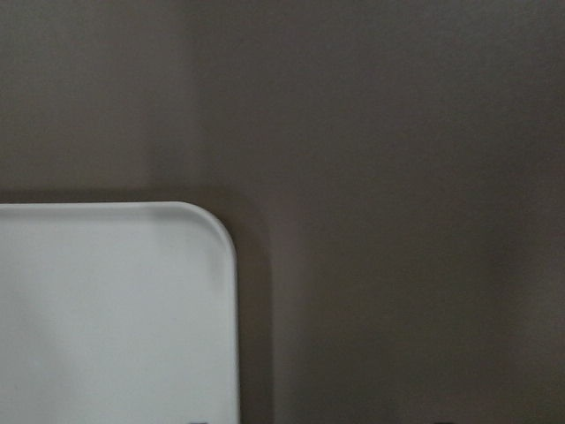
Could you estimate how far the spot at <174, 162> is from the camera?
About 24.1 cm.
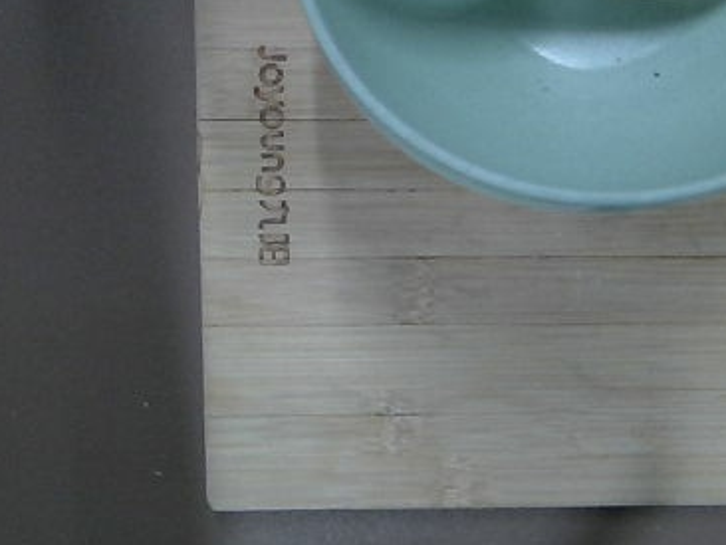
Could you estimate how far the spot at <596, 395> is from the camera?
About 31.0 cm.
